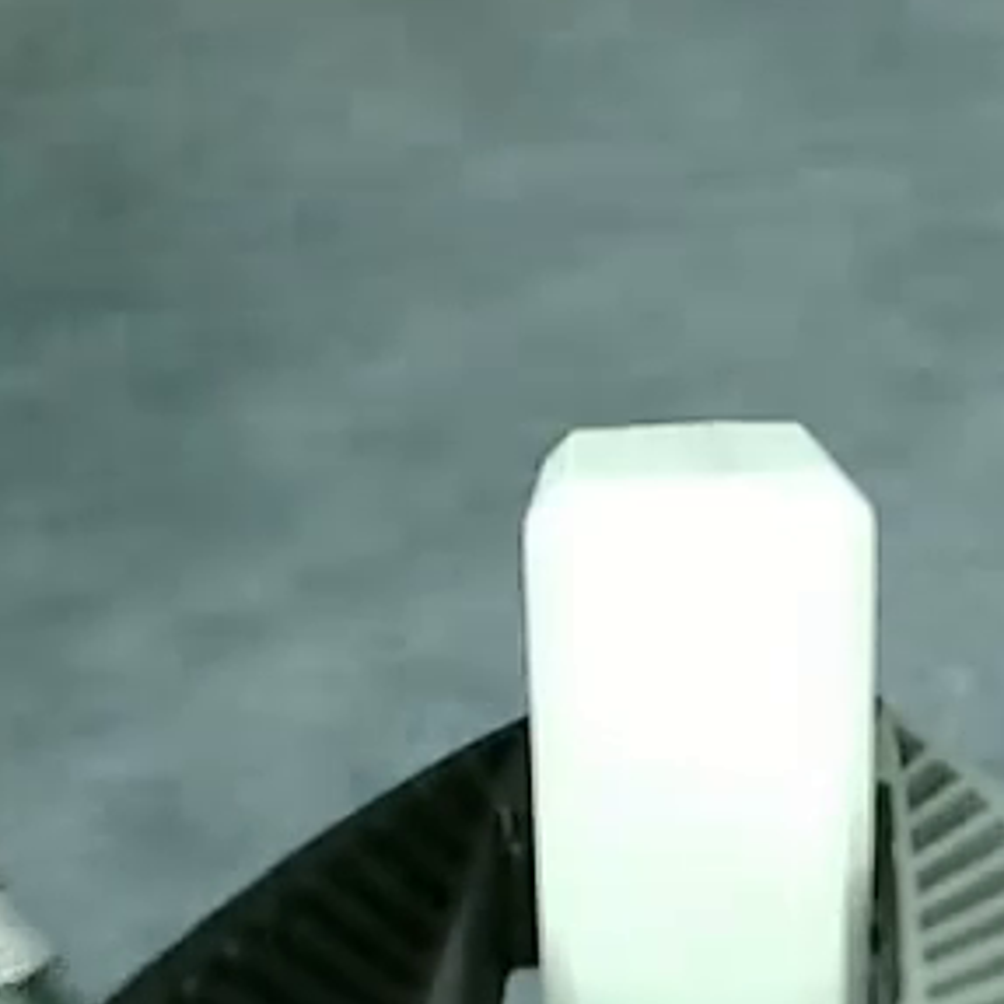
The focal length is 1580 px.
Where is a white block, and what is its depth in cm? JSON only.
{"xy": [694, 554], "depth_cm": 10.2}
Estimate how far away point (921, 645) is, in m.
0.212
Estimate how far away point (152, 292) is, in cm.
21.5
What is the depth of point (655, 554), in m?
0.103
